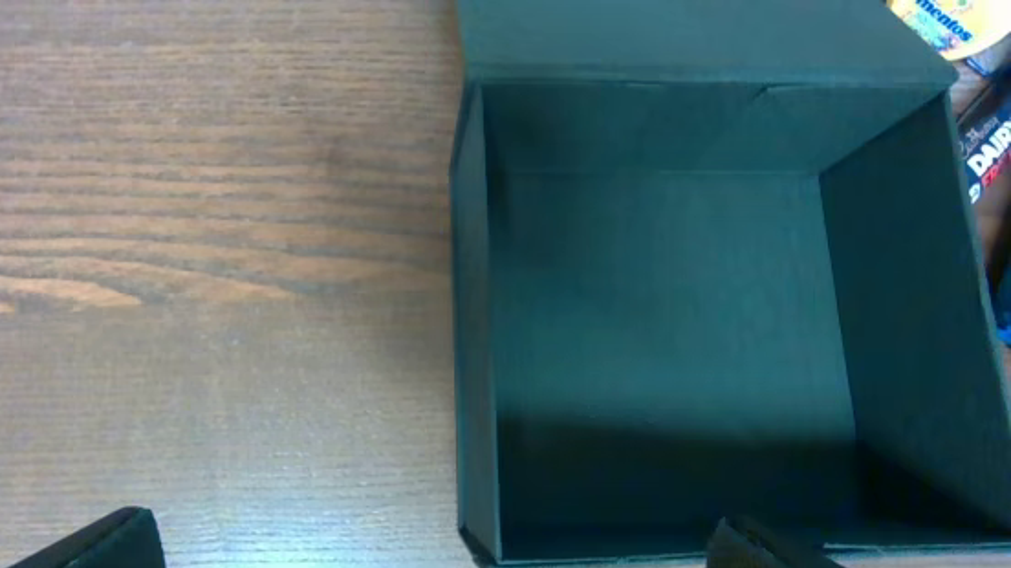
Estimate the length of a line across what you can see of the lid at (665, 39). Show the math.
Physical size ≈ 19.7 cm
Opposite edges: (461, 36), (925, 45)
Size in the image = √((925 - 461)² + (45 - 36)²) = 464 px
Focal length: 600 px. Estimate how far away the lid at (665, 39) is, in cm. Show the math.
Depth = focal length × physical size / size in the image = 600 × 19.7 / 464 = 25.5 cm
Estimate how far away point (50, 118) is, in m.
0.30
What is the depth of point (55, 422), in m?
0.27
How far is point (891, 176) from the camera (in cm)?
26.5
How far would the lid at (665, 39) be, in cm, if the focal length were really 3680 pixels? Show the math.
Depth = focal length × physical size / size in the image = 3680 × 19.7 / 464 = 156.2 cm
